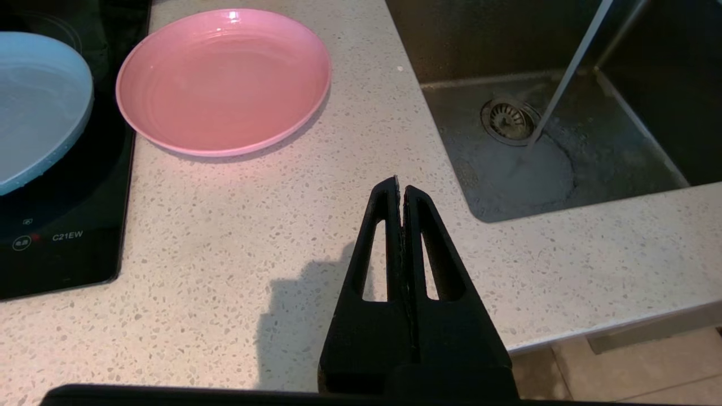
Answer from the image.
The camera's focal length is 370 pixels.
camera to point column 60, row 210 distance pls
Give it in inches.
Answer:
That's 11.5 inches.
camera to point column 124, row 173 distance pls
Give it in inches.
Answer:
That's 12.3 inches.
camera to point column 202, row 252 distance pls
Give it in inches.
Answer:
That's 11.2 inches.
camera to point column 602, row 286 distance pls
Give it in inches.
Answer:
That's 11.4 inches.
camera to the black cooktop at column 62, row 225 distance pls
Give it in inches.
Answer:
That's 11.3 inches.
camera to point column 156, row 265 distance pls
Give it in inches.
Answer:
That's 11.0 inches.
